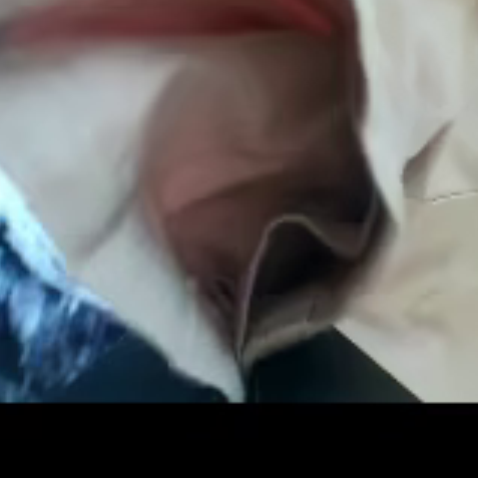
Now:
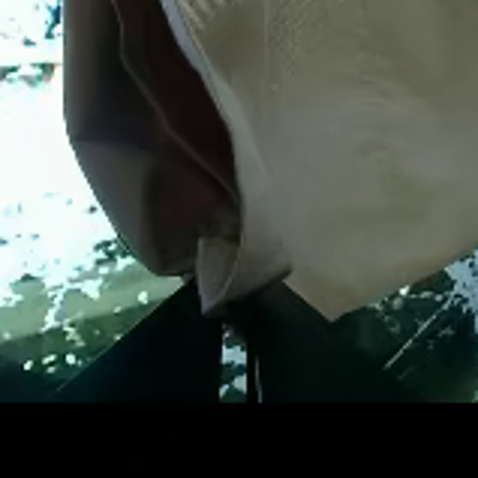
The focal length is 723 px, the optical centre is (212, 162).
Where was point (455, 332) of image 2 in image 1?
out of view
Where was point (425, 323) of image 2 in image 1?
out of view
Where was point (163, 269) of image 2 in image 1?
on the gripper
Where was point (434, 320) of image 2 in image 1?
out of view
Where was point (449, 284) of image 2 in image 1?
out of view
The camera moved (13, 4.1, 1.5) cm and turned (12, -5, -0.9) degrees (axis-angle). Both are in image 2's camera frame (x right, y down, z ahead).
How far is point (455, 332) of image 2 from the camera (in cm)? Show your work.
In image 1: out of view, so can't triangulate
Depth by eye ≈ 35.8 cm
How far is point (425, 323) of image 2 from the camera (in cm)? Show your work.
In image 1: out of view, so can't triangulate
Depth by eye ≈ 34.5 cm
